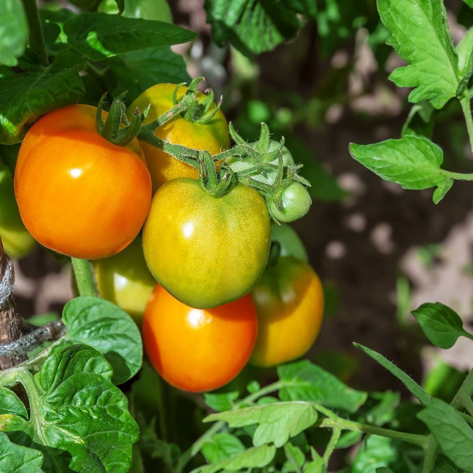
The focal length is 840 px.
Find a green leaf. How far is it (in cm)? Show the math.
Pixel: (120, 34)
Edges: (66, 34), (196, 35)
Size in the image = √((196 - 66)² + (35 - 34)²) = 130 px
Physical size ≈ 5.9 cm
Distance = focal length · physical size / size in the image = 840 · 5.9 / 130 = 38.1 cm
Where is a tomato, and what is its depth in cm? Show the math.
Pixel: (80, 185)
Edges: (43, 117), (116, 252)
Size in the image = √((116 - 43)² + (252 - 117)²) = 153 px
Physical size ≈ 6.4 cm
Distance = focal length · physical size / size in the image = 840 · 6.4 / 153 = 35.1 cm
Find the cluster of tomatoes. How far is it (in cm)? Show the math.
Pixel: (172, 242)
Edges: (35, 123), (302, 353)
Size in the image = √((302 - 35)² + (353 - 123)²) = 352 px
Physical size ≈ 15.1 cm
Distance = focal length · physical size / size in the image = 840 · 15.1 / 352 = 36.0 cm
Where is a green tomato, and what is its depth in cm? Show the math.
Pixel: (206, 241)
Edges: (147, 216), (264, 268)
Size in the image = √((264 - 147)² + (268 - 216)²) = 128 px
Physical size ≈ 5.4 cm
Distance = focal length · physical size / size in the image = 840 · 5.4 / 128 = 35.4 cm
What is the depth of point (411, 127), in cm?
48.4
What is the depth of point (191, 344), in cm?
42.2
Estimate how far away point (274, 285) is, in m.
0.471
